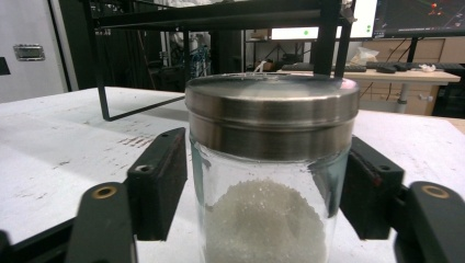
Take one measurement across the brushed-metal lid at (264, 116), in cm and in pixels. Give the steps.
Real span: about 3.5 cm
Edges: (190, 116), (354, 116)
Apparent span = 354 - 190 = 164 px
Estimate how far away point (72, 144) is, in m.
0.288
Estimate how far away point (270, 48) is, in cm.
319.6
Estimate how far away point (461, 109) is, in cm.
194.6
